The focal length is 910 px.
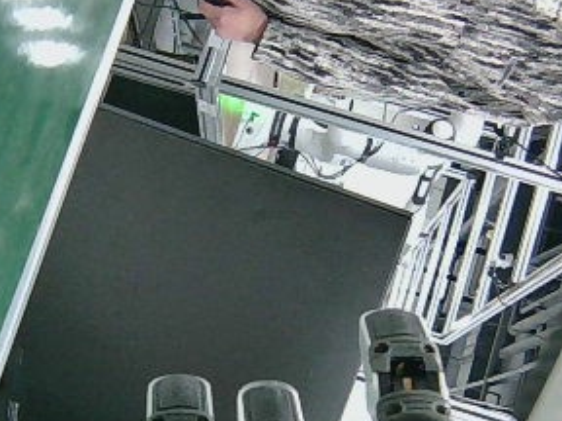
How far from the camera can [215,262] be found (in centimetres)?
56.0

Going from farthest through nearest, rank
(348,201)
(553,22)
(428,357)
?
(553,22) → (348,201) → (428,357)

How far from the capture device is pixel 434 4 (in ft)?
5.098

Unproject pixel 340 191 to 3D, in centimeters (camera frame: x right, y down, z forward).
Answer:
(3.4, -1.0, 53.3)

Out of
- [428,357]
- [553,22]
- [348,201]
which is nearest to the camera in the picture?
[428,357]

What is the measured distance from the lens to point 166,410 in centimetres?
22.6

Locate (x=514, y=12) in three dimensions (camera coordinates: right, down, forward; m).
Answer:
(0.380, -0.321, 1.557)

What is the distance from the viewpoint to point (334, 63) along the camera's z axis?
165.5 centimetres

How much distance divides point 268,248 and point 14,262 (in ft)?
0.956

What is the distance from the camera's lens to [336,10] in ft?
5.180

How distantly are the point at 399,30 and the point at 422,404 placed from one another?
1425 millimetres

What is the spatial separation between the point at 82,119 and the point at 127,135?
259 millimetres

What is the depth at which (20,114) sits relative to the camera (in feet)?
0.778

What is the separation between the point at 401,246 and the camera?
0.532 m

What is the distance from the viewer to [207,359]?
58.3 centimetres

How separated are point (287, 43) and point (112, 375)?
44.20 inches

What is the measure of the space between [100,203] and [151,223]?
35 millimetres

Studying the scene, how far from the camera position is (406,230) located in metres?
0.528

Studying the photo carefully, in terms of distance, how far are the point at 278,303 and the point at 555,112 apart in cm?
120.9

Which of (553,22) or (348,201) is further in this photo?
(553,22)

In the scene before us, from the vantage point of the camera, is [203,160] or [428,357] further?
[203,160]

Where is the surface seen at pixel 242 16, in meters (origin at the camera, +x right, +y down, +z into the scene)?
(-0.068, -0.336, 1.623)
